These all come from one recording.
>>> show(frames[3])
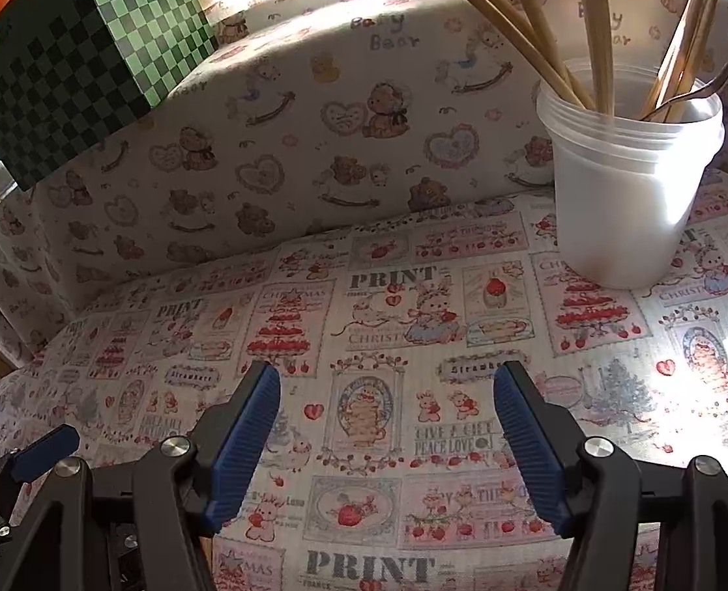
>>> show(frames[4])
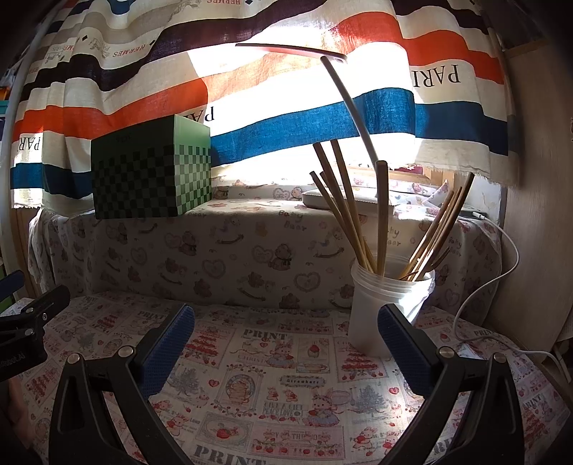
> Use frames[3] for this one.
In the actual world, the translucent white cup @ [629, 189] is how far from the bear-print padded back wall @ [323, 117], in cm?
The distance is about 17.8 cm.
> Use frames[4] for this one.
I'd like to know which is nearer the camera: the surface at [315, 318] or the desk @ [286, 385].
It's the desk @ [286, 385].
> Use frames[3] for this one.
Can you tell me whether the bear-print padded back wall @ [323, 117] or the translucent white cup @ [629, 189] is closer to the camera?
The translucent white cup sits closer.
